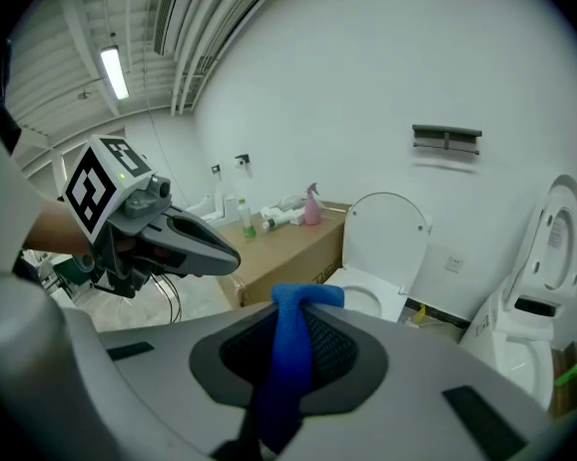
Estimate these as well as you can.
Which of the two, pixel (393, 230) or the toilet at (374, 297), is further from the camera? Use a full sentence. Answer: Of pixel (393, 230) and the toilet at (374, 297), the one with the larger depth is the toilet at (374, 297).
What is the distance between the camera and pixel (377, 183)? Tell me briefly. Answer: Pixel (377, 183) sits 28.6in from the camera.
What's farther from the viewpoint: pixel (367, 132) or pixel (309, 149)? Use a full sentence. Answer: Of pixel (367, 132) and pixel (309, 149), the one with the larger depth is pixel (309, 149).
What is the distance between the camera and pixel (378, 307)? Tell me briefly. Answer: The photo places pixel (378, 307) at a depth of 23.1in.
